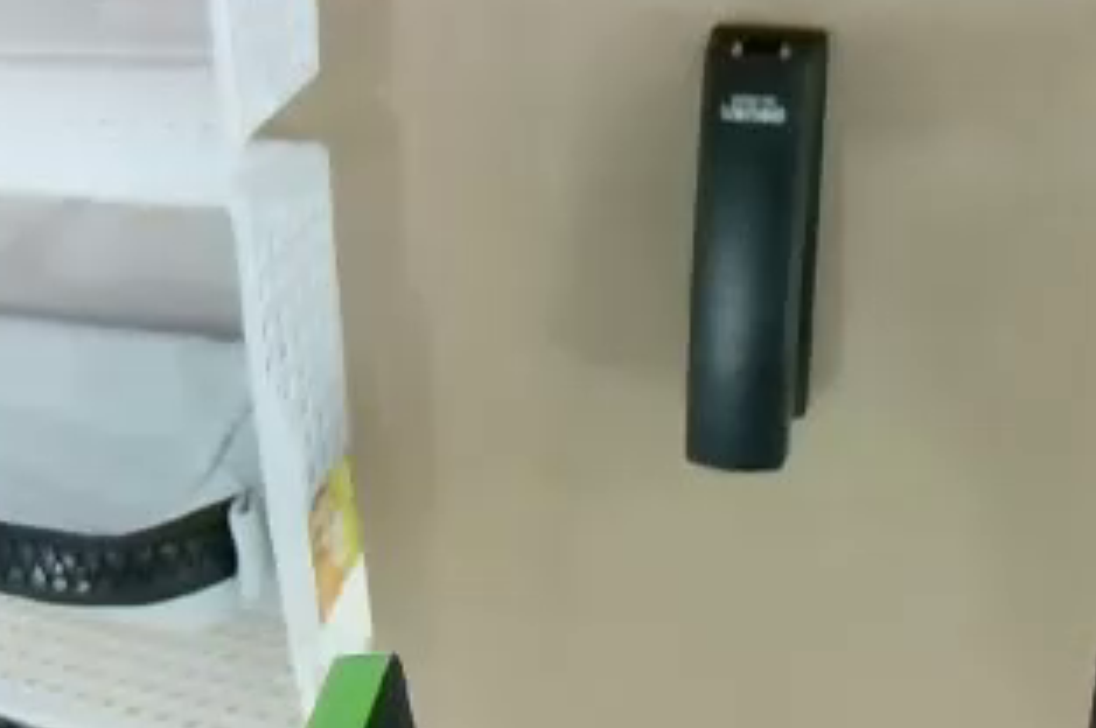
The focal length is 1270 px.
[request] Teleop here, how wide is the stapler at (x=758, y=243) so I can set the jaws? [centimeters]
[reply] Something like 3.3 centimeters.
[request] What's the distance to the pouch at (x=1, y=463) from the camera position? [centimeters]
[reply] Somewhere near 38.1 centimeters.
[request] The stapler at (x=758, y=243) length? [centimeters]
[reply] 12.1 centimeters end to end.
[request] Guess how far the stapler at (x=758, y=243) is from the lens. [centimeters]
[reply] Its depth is about 32.5 centimeters.
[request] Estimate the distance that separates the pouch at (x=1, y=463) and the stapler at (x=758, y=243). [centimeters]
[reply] Approximately 27.1 centimeters.
